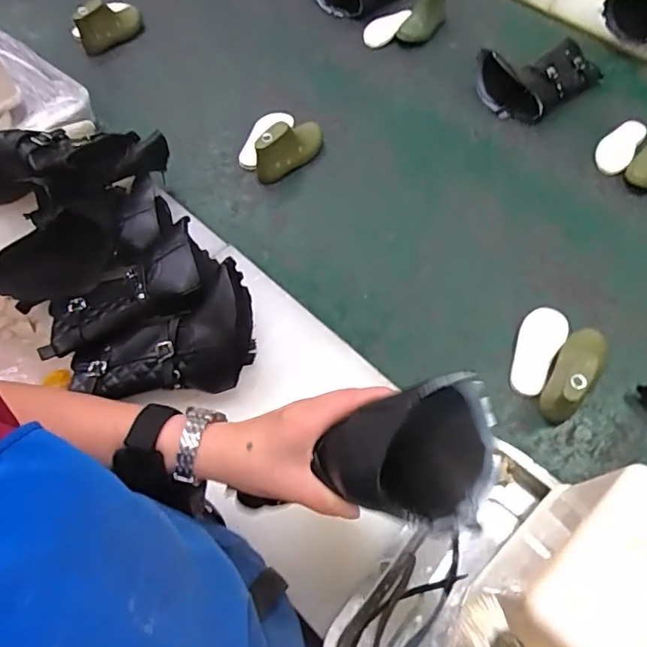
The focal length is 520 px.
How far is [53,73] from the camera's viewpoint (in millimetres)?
828

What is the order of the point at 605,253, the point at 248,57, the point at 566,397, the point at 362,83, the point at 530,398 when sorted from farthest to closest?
the point at 248,57
the point at 362,83
the point at 605,253
the point at 530,398
the point at 566,397

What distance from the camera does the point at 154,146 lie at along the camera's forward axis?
701 millimetres

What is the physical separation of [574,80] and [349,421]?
2.883 feet

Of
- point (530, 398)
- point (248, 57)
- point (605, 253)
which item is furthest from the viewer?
point (248, 57)

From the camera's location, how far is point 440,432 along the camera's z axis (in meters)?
0.380

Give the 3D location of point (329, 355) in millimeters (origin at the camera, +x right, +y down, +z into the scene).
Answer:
(7, 38, 633)

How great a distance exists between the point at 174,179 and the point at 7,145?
25.6cm

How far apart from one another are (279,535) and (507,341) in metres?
0.393

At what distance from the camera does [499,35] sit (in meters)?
0.978

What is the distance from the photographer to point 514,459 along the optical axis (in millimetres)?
560

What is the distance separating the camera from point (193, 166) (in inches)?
34.12

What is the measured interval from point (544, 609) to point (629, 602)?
0.056 meters

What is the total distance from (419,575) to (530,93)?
2.520 feet

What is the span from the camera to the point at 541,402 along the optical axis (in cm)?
63.9

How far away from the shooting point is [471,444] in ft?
1.322

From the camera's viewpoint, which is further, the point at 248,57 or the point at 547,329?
the point at 248,57

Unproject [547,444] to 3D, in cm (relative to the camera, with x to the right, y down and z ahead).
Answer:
(27.1, 14.6, 63.3)

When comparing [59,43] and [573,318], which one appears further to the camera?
[59,43]

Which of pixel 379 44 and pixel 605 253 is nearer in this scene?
pixel 605 253

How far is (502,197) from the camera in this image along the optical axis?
81.4cm

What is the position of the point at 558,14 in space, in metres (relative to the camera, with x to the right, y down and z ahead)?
(0.479, -0.630, 1.060)

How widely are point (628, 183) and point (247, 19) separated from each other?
30.97 inches
